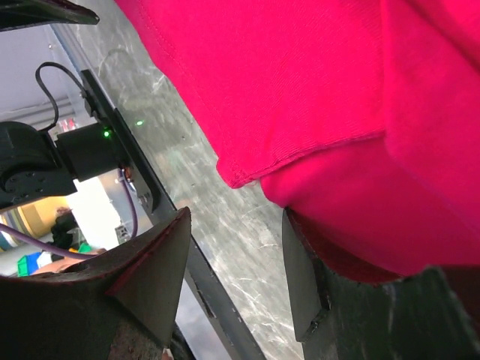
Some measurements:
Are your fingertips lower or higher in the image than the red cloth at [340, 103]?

lower

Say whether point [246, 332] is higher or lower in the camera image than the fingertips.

lower

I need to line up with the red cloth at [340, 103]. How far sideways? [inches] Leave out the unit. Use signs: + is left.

-1.4

